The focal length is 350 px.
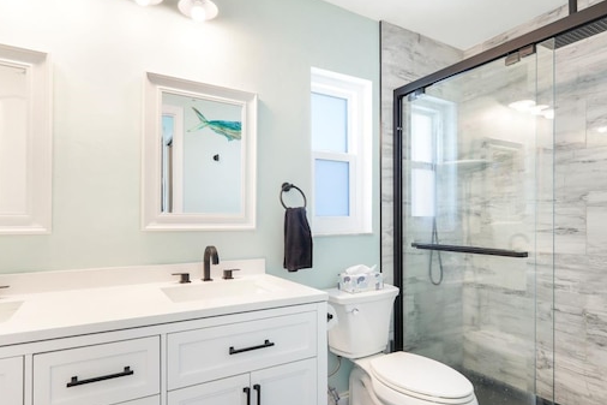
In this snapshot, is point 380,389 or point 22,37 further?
point 380,389

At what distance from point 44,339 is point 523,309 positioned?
209cm

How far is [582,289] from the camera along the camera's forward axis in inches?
84.7

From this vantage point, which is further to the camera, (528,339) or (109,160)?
(528,339)

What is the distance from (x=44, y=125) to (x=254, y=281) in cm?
112

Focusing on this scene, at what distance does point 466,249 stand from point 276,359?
4.48 ft

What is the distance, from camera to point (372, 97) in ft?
7.63

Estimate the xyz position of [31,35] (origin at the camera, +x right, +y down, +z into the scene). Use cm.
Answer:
(-109, -66, 136)

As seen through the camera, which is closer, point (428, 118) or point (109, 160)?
point (109, 160)

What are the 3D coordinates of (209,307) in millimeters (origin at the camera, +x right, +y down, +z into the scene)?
(-321, 355, 1137)

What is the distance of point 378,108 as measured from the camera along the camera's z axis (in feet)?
7.70

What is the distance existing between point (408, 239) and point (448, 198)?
35 cm

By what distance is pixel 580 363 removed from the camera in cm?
214

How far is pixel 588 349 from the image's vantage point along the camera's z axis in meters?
2.11

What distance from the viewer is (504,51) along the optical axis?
1851 mm

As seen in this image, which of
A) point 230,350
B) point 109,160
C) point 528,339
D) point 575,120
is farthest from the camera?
point 575,120

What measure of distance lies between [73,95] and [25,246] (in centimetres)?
65

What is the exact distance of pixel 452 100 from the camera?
2245 millimetres

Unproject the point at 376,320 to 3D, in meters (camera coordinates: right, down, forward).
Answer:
(0.40, 0.66, 1.92)

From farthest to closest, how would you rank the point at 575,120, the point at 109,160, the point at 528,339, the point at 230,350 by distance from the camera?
the point at 575,120
the point at 528,339
the point at 109,160
the point at 230,350

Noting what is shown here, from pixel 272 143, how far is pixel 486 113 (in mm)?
1254

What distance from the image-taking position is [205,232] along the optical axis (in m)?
1.70

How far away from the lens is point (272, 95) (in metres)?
1.93
